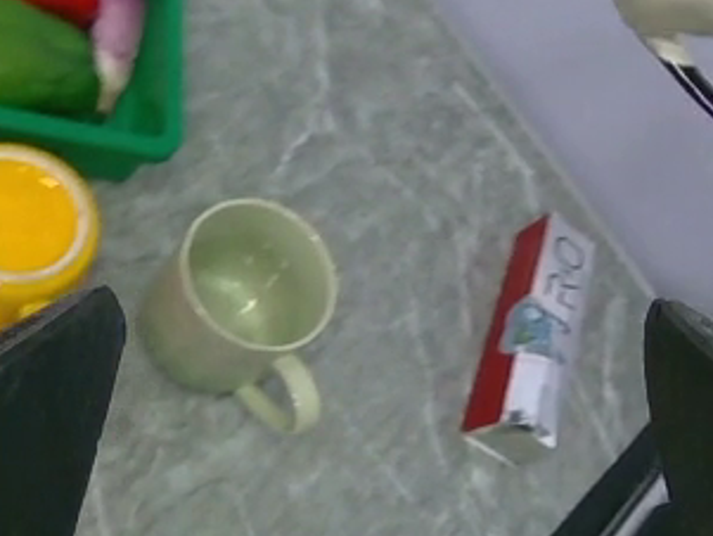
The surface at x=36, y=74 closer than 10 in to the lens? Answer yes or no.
no

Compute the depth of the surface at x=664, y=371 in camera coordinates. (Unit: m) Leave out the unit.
0.135

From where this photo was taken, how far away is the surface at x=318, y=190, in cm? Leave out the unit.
65.2

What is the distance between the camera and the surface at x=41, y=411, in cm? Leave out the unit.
12.4

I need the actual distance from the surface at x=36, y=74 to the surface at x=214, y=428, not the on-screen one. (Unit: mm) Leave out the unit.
220

